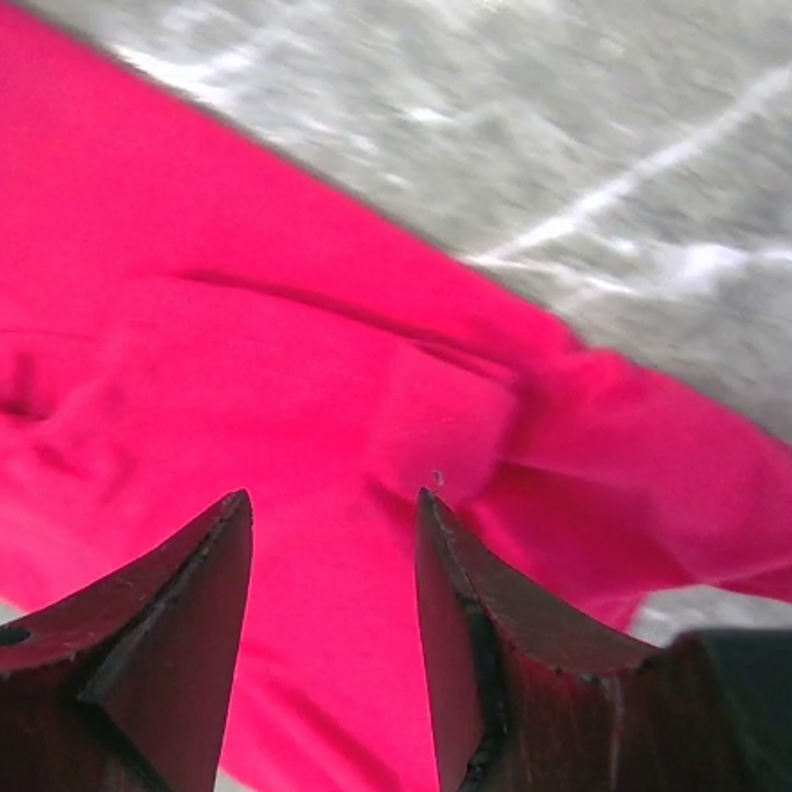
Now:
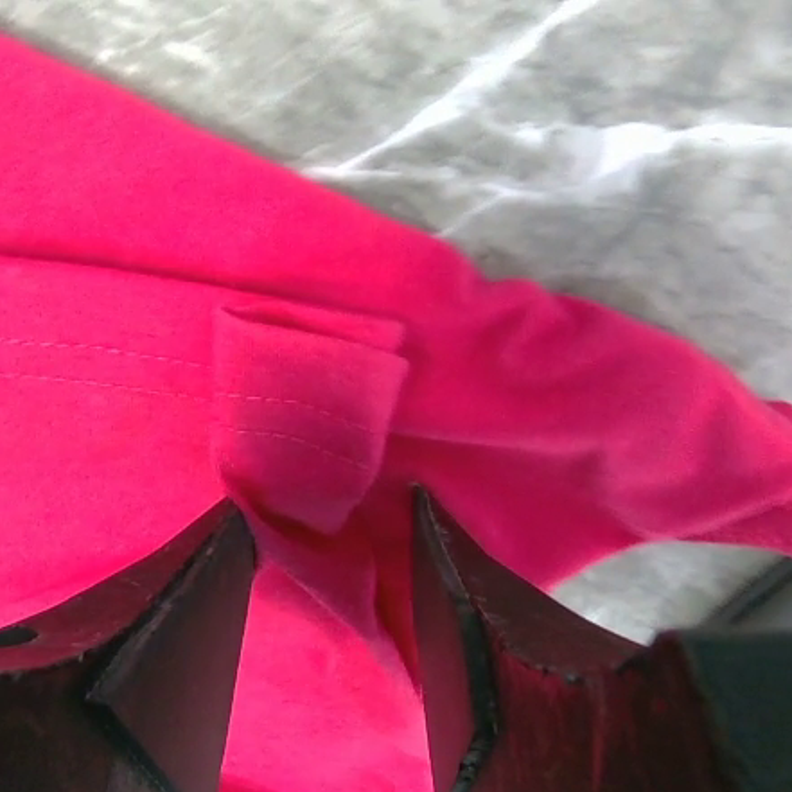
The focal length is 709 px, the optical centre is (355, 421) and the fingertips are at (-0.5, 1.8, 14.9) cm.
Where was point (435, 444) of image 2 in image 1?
[525, 468]
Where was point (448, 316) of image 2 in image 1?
[547, 367]
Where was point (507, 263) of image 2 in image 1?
[606, 338]
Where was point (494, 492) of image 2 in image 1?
[571, 511]
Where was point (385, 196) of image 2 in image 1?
[515, 280]
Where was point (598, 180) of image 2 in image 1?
[681, 284]
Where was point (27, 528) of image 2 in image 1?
[241, 473]
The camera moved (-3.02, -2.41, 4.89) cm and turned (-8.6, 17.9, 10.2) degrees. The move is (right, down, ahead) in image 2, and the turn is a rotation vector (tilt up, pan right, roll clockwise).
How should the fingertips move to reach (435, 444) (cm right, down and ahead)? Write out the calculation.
Same point in image 1: (525, 468)
Lens distortion: small
Corrected for the turn = (525, 468) rotated by (8.6, -17.9, -10.2) degrees = (297, 351)
Parallax in x = 297 - 435 = -138 px
Pixels from centre = 297 - 355 = -58 px
Depth = (focal length * move right - pixels from centre * move ahead) / parallax = (709 * (-3.02) - (-58) * 4.89) / (-138) = (-2141.18 - (-283.62)) / (-138) = -1857.56 / (-138) = 13.5 cm
Right of the camera = (x - centre x) * depth / focal length = (435 - 355) * 13.5 / 709 = 1.5 cm
Down from the camera = (y - centre y) * depth / focal length = (444 - 421) * 13.5 / 709 = 0.4 cm
Offset = (right, down, depth) - fingertips = (1.5, 0.4, 13.5) - (-0.5, 1.8, 14.9) = (2.0, -1.4, -1.4) cm
Would closing now pinch that exact spot? no
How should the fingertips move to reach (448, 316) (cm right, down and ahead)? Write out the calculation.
Same point in image 1: (547, 367)
Lens distortion: small
Corrected for the turn = (547, 367) rotated by (8.6, -17.9, -10.2) degrees = (302, 248)
Parallax in x = 302 - 448 = -146 px
Pixels from centre = 302 - 355 = -53 px
Depth = (focal length * move right - pixels from centre * move ahead) / parallax = (709 * (-3.02) - (-53) * 4.89) / (-146) = (-2141.18 - (-259.17)) / (-146) = -1882.01 / (-146) = 12.9 cm
Right of the camera = (x - centre x) * depth / focal length = (448 - 355) * 12.9 / 709 = 1.7 cm
Down from the camera = (y - centre y) * depth / focal length = (316 - 421) * 12.9 / 709 = -1.9 cm
Offset = (right, down, depth) - fingertips = (1.7, -1.9, 12.9) - (-0.5, 1.8, 14.9) = (2.2, -3.7, -2.0) cm
Would closing now pinch that exact spot? no
